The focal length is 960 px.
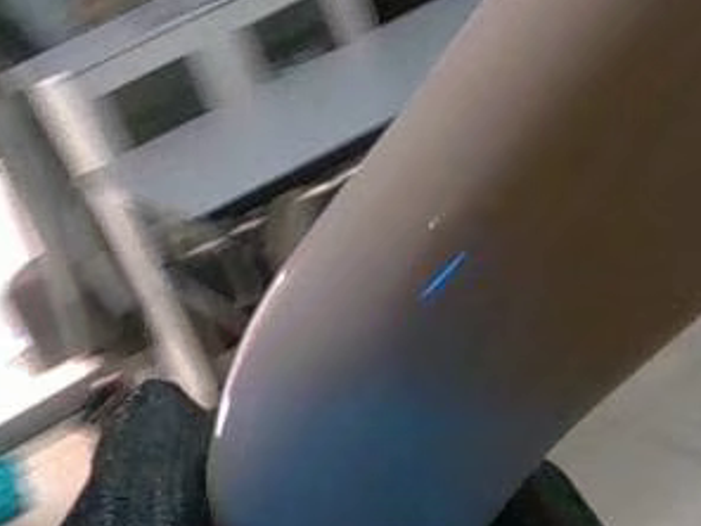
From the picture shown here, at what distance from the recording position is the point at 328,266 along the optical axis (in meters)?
0.066

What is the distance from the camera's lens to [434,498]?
0.066m

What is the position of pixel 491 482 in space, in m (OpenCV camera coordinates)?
(0.009, 0.015, 0.066)

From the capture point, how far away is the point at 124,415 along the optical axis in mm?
84

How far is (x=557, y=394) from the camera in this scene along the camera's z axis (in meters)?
0.065

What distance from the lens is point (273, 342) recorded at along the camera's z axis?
0.224 feet

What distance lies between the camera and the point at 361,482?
2.56 inches

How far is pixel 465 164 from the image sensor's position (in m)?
0.063

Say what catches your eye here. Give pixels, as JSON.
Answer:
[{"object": "beige grip", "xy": [576, 200]}]

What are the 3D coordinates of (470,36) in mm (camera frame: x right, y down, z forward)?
(8, -15, 68)

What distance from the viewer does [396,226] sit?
0.064 metres
